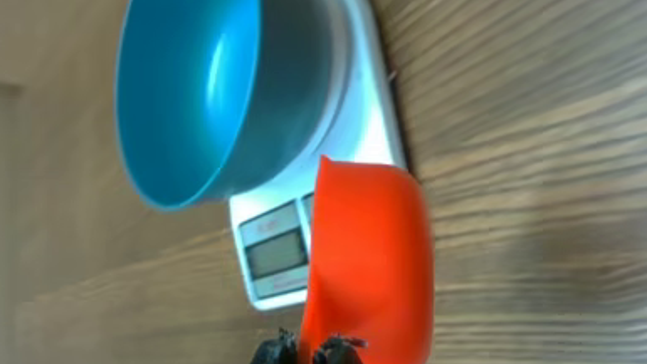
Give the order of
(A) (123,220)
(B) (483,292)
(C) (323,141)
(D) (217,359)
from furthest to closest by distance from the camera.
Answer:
(A) (123,220)
(D) (217,359)
(C) (323,141)
(B) (483,292)

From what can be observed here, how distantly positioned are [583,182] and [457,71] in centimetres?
8.9

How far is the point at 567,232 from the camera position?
243mm

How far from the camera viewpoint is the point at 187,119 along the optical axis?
0.382m

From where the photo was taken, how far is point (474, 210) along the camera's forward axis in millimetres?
278

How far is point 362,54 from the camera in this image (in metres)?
0.310

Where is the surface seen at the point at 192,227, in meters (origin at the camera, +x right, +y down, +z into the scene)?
(-0.116, 0.040, 0.485)

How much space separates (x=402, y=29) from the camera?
320mm

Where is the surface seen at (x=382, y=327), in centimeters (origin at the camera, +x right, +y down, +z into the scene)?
(1.3, 3.1, 11.8)

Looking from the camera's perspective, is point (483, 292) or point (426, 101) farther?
point (426, 101)

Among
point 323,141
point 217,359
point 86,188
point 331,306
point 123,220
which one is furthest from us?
point 86,188

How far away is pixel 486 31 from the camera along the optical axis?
278 millimetres

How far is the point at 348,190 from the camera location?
0.130 m

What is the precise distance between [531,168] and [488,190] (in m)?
0.025

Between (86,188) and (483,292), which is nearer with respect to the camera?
(483,292)

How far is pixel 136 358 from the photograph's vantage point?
1.813 feet

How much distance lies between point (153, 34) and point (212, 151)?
0.089 meters

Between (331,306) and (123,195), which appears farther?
(123,195)

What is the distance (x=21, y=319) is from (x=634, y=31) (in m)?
0.934

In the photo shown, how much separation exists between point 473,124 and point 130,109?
0.738 ft

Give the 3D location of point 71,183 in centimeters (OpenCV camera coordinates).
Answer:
(-34.0, 0.2, 73.4)

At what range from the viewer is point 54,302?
75.6cm
